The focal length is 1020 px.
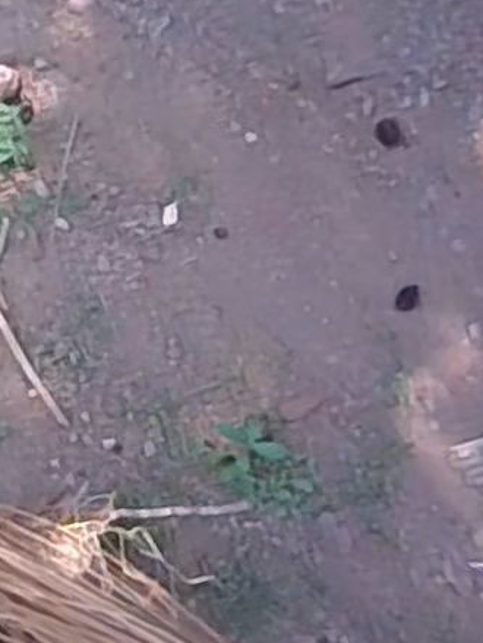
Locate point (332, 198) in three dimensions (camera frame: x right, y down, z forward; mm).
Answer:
(145, -196, 1704)

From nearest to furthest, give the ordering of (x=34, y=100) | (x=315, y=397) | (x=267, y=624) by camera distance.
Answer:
(x=267, y=624), (x=315, y=397), (x=34, y=100)

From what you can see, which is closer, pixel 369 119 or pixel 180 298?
pixel 180 298

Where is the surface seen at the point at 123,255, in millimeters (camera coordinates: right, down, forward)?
(-187, -104, 1630)

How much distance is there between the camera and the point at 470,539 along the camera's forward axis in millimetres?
1468

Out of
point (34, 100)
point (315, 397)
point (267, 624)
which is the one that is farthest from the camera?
point (34, 100)

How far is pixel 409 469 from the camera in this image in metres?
1.50

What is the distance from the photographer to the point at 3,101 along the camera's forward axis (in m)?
1.68

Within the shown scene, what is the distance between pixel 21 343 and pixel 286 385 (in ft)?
1.33

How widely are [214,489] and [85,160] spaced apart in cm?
60.0

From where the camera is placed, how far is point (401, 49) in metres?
1.85

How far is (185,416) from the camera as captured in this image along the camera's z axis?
150.0cm

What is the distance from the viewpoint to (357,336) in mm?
1596

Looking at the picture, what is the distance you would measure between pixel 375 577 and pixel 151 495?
1.106 feet

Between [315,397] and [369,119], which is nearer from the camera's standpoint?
[315,397]

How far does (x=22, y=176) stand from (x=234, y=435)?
22.30 inches

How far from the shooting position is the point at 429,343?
160.1 centimetres

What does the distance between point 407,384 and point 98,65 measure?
75.3 cm

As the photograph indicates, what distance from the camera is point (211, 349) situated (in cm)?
156.7

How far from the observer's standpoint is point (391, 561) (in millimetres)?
1440

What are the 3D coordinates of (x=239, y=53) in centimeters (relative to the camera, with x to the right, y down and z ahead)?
(-0.7, -45.5, 182.0)

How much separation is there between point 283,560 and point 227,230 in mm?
549
